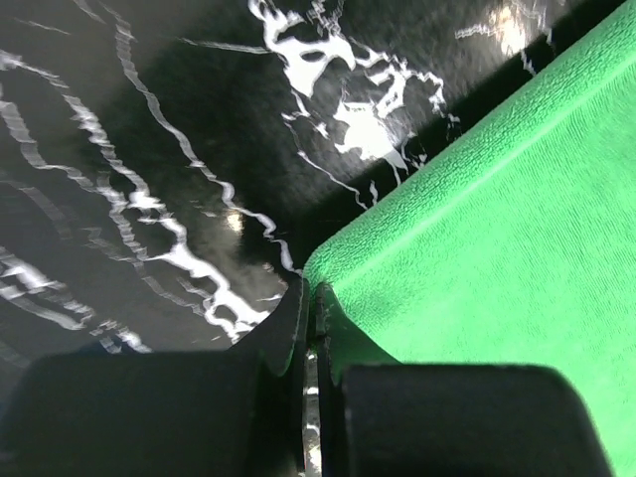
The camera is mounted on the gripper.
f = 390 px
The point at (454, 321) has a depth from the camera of 17.5 cm.
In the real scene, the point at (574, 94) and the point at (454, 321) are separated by 10.2 cm, point to point.
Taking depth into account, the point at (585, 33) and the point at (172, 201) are 18.9 cm apart.
